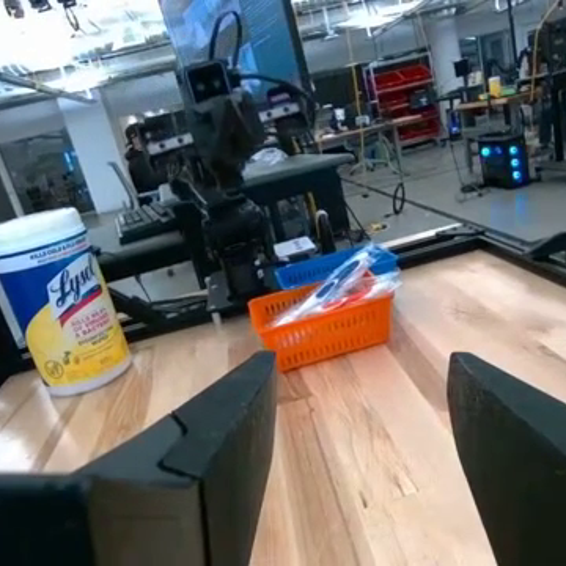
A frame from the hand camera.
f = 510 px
### Determine the length of the wipes canister. Roughly is fine. Use a full sentence.
Measured end to end, the wipes canister is approximately 211 millimeters.

### Estimate the distance from the camera to the wipes canister. Roughly is fine. Use a full sentence.
The z-distance from the camera to the wipes canister is 557 millimeters.

### Roughly how far is the wipes canister located at <40, 253> from the orange tray located at <351, 329> in the actual scene? Roughly is fine. Use a full sentence.
The wipes canister located at <40, 253> and the orange tray located at <351, 329> are 349 millimeters apart.

